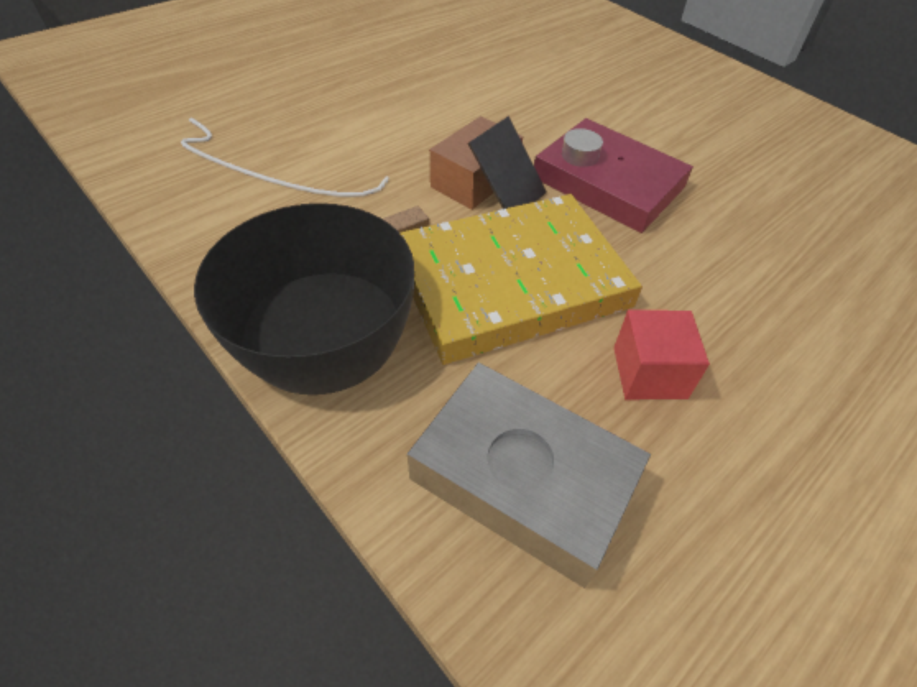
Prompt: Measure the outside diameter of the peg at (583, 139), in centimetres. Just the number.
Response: 4

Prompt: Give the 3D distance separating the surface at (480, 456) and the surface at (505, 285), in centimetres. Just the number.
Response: 14

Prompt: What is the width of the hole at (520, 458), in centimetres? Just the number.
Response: 4

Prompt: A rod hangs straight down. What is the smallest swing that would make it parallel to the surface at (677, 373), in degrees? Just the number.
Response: 0

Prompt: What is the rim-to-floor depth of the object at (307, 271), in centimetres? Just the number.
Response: 6

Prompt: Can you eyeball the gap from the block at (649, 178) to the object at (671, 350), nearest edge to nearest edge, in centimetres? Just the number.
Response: 13

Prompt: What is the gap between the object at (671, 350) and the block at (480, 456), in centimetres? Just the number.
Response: 5

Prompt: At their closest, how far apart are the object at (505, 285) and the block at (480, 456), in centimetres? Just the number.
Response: 3

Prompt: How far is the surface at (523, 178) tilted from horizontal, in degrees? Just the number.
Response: 49

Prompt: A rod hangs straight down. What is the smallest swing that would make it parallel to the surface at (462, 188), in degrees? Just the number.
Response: 0

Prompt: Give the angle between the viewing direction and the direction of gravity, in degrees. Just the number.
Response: 37

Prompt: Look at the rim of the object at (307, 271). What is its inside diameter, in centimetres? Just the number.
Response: 13

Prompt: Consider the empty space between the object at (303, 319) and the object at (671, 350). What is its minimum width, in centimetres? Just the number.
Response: 15

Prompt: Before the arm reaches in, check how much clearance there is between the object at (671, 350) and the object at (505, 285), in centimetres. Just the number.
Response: 3

